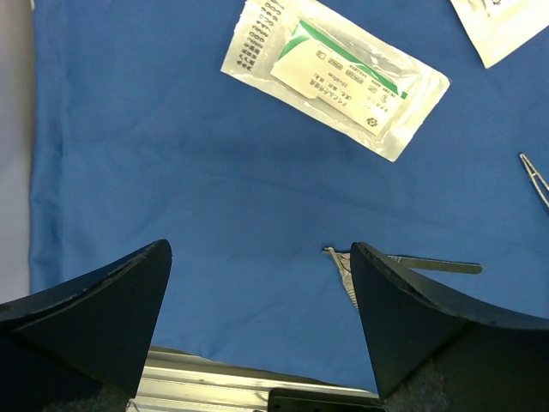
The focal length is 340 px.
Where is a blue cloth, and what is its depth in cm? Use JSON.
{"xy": [157, 146], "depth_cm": 23.7}
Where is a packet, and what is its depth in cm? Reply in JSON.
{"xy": [294, 49], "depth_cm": 20.2}
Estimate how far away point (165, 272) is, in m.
0.14
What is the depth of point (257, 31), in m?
0.20
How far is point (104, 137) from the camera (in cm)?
23.6
